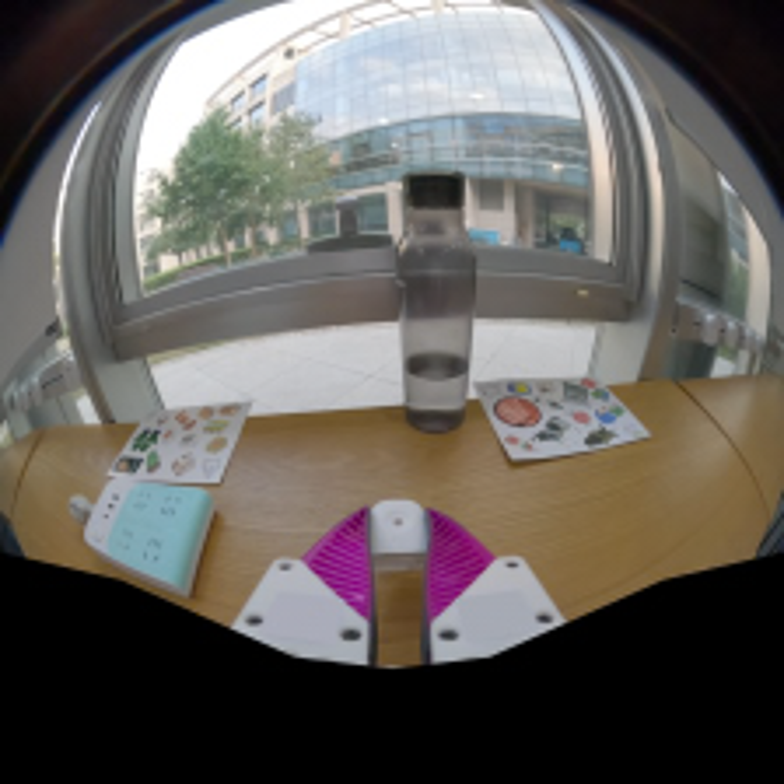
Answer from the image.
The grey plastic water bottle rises 9.5 inches from the work surface.
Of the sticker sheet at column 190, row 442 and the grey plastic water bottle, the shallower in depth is the grey plastic water bottle.
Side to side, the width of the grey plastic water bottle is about 2.4 inches.
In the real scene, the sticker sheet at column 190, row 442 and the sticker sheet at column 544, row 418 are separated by 16.8 inches, point to point.
